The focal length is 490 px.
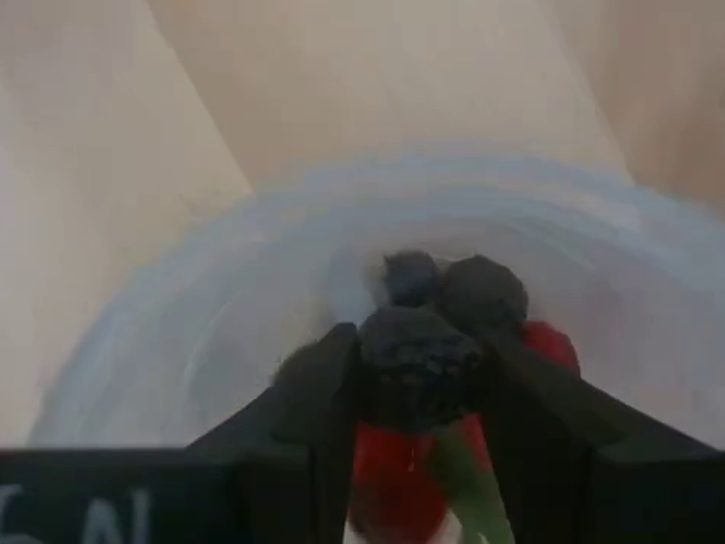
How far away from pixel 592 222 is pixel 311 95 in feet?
0.279

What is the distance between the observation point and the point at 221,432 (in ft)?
0.206

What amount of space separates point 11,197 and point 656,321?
0.193m

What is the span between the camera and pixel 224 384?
0.492 feet

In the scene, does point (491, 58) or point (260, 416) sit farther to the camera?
point (491, 58)

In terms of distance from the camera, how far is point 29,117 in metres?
0.147

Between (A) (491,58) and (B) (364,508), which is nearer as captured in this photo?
(B) (364,508)

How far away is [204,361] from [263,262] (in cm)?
3.6

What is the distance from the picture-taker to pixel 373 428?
0.325ft

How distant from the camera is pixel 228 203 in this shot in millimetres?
143

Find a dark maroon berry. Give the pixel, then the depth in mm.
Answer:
[414, 370], 87 mm

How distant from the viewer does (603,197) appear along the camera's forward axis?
0.130 m

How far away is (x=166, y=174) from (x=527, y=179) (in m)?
0.103

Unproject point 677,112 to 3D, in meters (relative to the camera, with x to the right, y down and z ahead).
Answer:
(0.084, -0.042, 0.125)

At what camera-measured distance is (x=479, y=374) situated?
91 mm

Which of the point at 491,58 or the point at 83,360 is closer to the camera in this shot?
the point at 491,58

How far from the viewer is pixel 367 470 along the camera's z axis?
101 mm

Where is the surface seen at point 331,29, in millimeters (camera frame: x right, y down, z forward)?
(-8, -66, 133)
